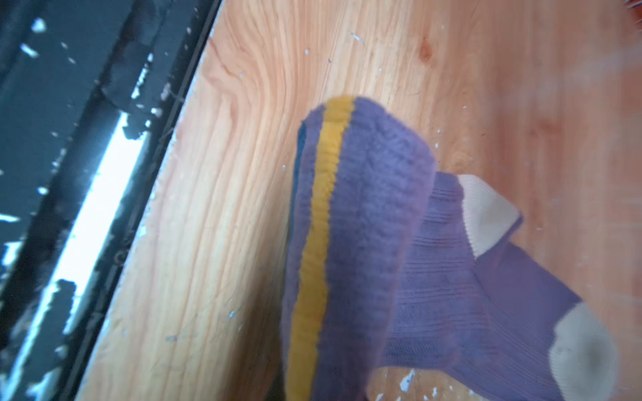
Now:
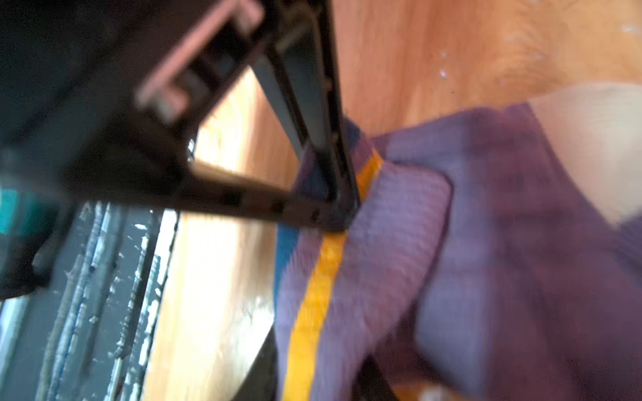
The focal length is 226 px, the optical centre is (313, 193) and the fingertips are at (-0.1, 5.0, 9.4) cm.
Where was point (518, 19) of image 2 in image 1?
[467, 130]
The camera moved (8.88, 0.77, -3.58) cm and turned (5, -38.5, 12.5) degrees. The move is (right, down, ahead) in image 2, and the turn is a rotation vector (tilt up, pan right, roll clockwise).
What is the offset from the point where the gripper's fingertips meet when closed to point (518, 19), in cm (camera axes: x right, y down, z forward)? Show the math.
In image 1: (467, 130)
Lens distortion: small
With the camera's turn undone = (467, 130) rotated by (-5, 38.5, -12.5) degrees = (920, -38)
Parallax in x = 920 − 518 = 402 px
Pixels from centre = 920 − 313 = 607 px
Depth = (focal length × move right − pixels from centre × move ahead) / parallax = (226 × 8.88 − 607 × (-3.58)) / 402 = (2006.88 − (-2173.06)) / 402 = 4179.94 / 402 = 10.4 cm
Right of the camera ≈ 9.5 cm
Down from the camera ≈ -7.6 cm
From the fingertips = (right, down, depth) − fingertips = (9.5, -7.6, 10.4) − (-0.1, 5.0, 9.4) = (9.6, -12.6, 1.0) cm
Would the fingertips close on that exact spot? no
